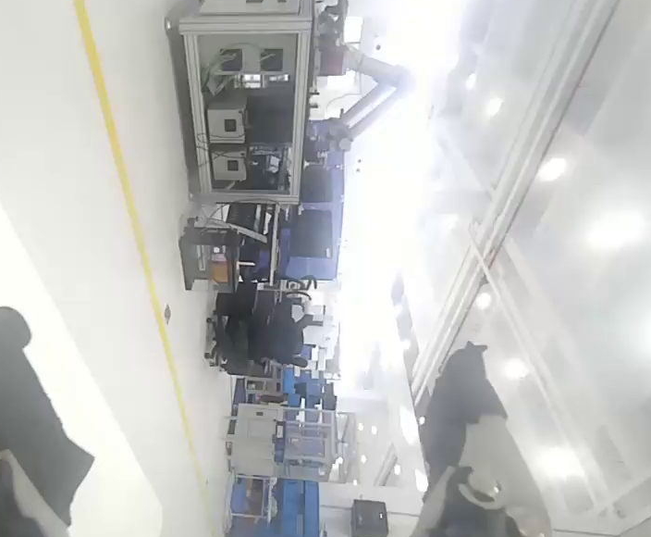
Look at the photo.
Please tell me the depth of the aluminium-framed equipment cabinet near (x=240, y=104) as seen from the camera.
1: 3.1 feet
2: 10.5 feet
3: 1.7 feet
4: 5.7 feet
2: 10.5 feet
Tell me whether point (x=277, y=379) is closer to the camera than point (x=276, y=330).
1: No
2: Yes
1: No
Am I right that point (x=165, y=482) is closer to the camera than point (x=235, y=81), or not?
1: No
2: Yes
2: Yes
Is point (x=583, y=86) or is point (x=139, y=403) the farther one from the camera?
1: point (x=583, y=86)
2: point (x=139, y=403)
1: point (x=583, y=86)
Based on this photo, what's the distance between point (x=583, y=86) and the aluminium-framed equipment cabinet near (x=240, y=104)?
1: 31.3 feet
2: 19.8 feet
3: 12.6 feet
3: 12.6 feet
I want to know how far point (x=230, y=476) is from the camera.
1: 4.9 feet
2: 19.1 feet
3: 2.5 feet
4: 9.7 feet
2: 19.1 feet
